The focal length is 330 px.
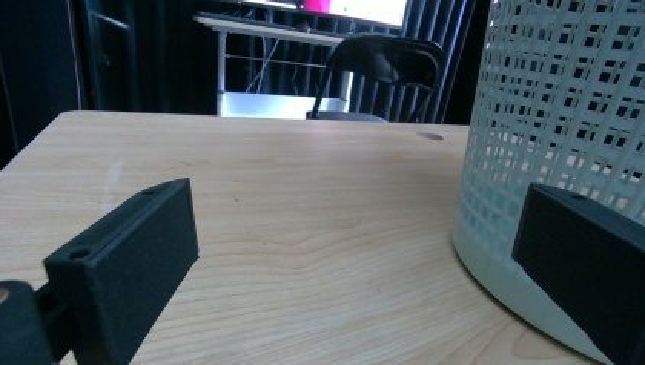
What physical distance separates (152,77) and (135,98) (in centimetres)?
15.9

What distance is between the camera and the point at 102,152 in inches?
13.29

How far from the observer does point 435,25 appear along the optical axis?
203.9cm

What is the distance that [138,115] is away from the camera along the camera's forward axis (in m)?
0.47

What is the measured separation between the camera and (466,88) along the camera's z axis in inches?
81.04

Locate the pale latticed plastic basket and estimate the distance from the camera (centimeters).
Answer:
[565, 97], 15.0 centimeters

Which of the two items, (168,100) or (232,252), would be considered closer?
(232,252)

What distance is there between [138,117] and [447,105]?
206.3 cm

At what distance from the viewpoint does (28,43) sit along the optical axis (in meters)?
1.09

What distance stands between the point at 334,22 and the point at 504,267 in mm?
1839

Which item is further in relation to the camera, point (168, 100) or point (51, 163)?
point (168, 100)

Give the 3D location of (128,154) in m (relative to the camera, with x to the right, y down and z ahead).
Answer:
(-0.199, -0.029, 0.341)

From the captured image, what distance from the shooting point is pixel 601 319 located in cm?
7.0

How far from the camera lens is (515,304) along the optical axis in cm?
19.3

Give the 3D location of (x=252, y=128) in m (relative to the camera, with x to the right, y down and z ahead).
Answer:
(-0.103, -0.080, 0.491)

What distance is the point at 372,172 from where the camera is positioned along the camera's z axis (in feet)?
1.26

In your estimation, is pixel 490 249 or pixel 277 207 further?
pixel 277 207

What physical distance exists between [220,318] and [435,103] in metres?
2.22
